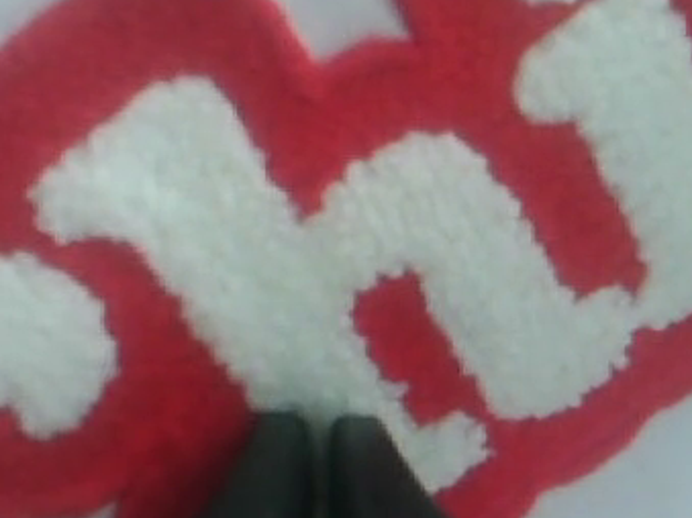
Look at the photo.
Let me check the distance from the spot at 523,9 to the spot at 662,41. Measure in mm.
20 millimeters
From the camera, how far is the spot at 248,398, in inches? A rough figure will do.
5 inches
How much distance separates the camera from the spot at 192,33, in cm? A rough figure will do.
11 centimeters
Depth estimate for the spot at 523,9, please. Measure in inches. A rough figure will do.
5 inches
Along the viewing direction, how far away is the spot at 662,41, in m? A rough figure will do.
0.13 meters
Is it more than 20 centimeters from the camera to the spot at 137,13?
no
